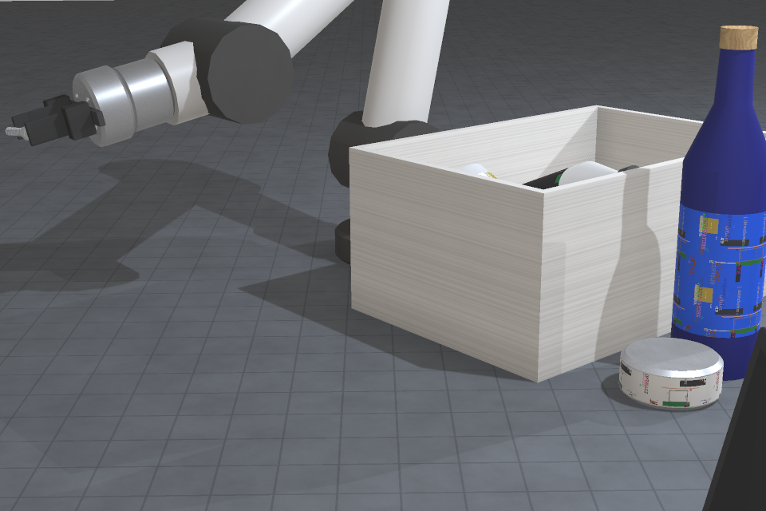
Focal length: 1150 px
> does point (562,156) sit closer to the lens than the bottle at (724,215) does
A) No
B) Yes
A)
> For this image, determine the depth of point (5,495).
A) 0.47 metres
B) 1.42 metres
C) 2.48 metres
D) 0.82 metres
D)
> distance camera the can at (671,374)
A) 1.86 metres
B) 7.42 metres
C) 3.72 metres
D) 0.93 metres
D)
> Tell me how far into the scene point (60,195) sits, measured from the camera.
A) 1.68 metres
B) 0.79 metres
A)
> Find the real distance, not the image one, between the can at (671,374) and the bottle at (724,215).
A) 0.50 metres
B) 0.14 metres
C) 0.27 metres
B)
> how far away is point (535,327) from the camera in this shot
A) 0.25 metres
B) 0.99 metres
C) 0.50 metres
B)
